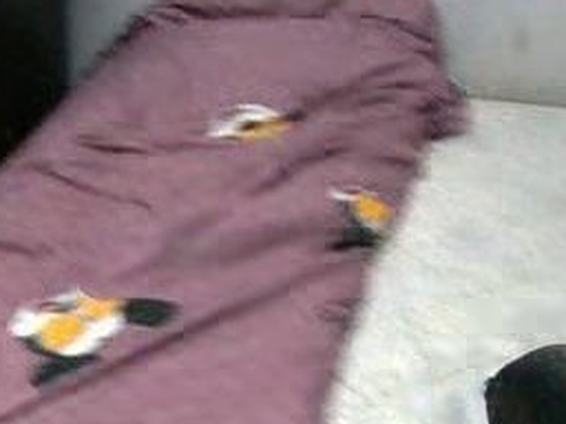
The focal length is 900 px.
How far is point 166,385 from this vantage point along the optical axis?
644 mm

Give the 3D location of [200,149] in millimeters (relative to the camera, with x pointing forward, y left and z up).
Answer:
(995, 92, 67)

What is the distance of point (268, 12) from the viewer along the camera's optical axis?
1218mm

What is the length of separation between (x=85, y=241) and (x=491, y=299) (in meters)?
0.362

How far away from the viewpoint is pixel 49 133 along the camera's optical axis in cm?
100.6

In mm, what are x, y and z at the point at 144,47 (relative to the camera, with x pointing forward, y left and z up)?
(1162, 177, 206)

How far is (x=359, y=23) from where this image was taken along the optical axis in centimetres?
119.9

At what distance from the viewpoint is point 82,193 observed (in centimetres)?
89.4

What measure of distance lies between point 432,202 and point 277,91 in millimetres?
238

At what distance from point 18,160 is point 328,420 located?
48.1 cm

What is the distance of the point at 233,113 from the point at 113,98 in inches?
5.50

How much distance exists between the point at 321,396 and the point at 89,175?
0.385m

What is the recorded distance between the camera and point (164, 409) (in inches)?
24.26

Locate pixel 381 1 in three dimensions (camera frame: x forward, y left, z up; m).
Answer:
(1.222, -0.119, 0.264)

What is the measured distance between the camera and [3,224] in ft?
2.764

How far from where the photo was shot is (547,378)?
0.097m

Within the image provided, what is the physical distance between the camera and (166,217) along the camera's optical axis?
83.3 centimetres
